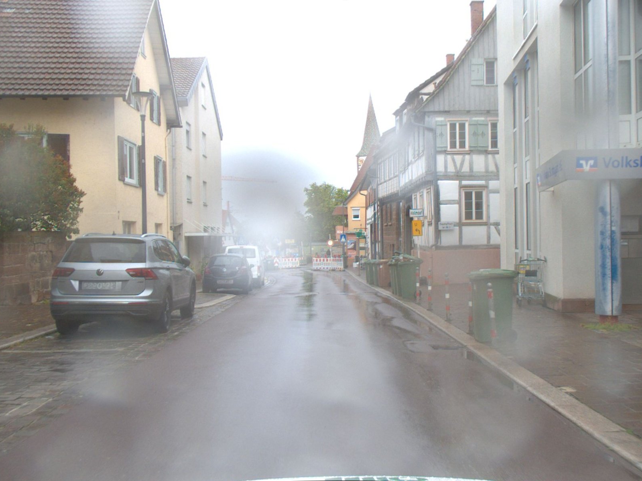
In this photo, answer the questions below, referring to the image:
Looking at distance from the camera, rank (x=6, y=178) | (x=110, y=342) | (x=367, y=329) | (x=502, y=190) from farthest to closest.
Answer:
(x=502, y=190) → (x=6, y=178) → (x=367, y=329) → (x=110, y=342)

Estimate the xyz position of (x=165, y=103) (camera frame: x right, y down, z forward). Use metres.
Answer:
(-7.26, -6.11, 30.43)

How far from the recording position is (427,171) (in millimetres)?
26252

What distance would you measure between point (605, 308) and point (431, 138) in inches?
628

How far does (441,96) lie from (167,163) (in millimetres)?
12877

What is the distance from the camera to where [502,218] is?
21124 mm

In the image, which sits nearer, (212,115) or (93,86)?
(93,86)

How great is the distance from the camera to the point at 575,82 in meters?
13.3

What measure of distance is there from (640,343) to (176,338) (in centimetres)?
713

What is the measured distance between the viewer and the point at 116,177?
23.0 meters

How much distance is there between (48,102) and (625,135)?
1880cm

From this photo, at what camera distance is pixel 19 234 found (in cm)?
1524

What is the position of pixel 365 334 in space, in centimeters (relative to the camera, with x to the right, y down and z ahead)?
(77, 155, 1119)

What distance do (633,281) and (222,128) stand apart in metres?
35.7

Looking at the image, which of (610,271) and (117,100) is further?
(117,100)

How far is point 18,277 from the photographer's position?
15.2 metres

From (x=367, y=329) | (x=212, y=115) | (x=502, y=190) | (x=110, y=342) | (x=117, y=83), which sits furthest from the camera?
(x=212, y=115)

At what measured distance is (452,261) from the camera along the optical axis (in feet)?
85.0

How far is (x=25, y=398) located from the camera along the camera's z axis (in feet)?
21.0

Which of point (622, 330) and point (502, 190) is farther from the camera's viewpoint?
point (502, 190)

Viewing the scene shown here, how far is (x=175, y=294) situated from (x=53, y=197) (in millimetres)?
5422

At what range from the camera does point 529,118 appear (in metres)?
18.4

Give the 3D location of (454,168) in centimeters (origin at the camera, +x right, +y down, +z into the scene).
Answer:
(539, -275, 2596)
